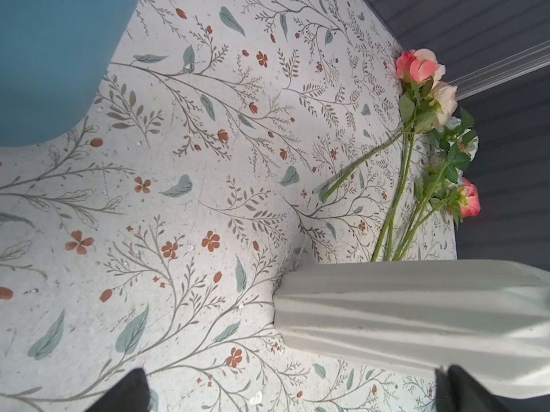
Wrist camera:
Input: In the approach direction, what's the distance between the fingertips and the white vase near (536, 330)? Roughly is fine. Tell me briefly.
Output: Around 51 mm to go.
Input: Give the horizontal offset in the image from the fingertips to the white vase. Roughly is fine. Tell me briefly.
Output: About 129 mm to the right.
